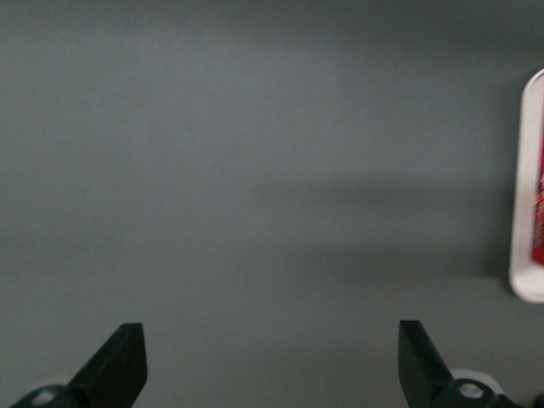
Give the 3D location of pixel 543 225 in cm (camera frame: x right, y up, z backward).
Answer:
(29.6, -2.3, -45.2)

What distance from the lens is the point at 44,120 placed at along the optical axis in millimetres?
478

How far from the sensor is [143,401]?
550 millimetres

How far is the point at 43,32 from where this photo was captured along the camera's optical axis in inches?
17.99

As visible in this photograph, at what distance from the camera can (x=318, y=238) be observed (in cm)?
49.1

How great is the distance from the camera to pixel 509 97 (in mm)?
445

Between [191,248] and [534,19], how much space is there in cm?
44.5

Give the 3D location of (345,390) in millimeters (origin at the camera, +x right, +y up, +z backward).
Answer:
(91, -228, -532)

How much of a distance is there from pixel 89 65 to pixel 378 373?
48.0 cm

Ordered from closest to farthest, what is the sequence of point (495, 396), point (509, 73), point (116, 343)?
1. point (495, 396)
2. point (116, 343)
3. point (509, 73)

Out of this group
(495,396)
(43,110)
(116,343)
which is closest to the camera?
(495,396)

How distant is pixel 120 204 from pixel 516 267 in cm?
45.7

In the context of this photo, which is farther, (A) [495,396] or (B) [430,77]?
(B) [430,77]

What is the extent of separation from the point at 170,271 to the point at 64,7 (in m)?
0.301

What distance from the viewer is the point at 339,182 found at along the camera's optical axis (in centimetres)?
47.6

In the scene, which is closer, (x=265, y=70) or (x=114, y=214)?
(x=265, y=70)

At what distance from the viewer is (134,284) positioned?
516 mm

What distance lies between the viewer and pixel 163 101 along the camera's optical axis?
46.6 cm

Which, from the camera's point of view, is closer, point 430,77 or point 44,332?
point 430,77

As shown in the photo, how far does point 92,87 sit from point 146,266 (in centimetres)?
20.5

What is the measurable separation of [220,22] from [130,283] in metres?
0.308

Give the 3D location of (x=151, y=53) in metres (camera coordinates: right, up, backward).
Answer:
(-0.126, 0.158, -0.455)

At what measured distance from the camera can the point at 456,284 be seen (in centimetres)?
49.5
